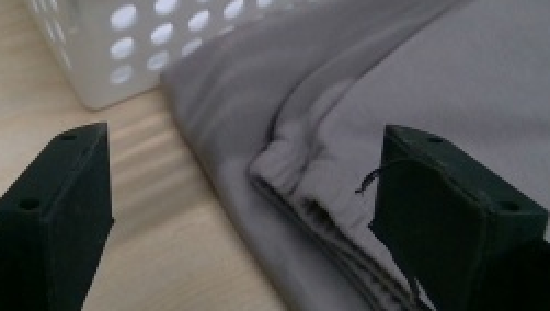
Check whether the surface at (193,220) lies at a greater depth than the surface at (478,60).

no

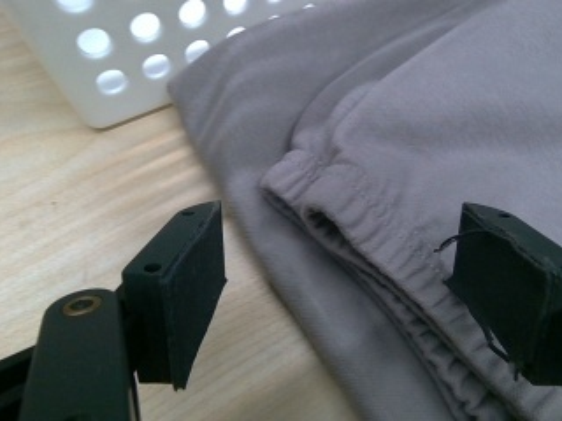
Check whether the surface at (259,114) lies at a greater depth than the surface at (311,227).

yes

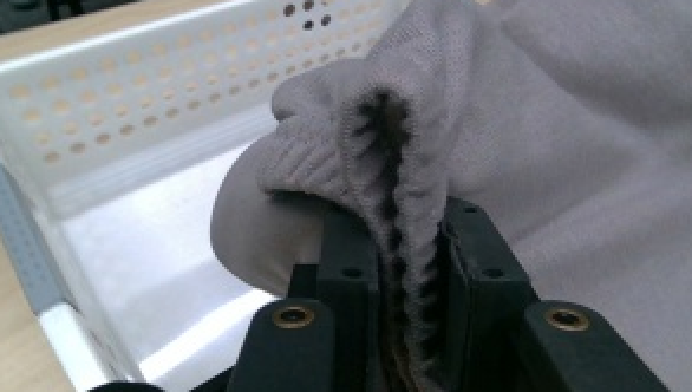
Check whether the surface at (88,76) lies at a greater depth than the surface at (346,242).

yes

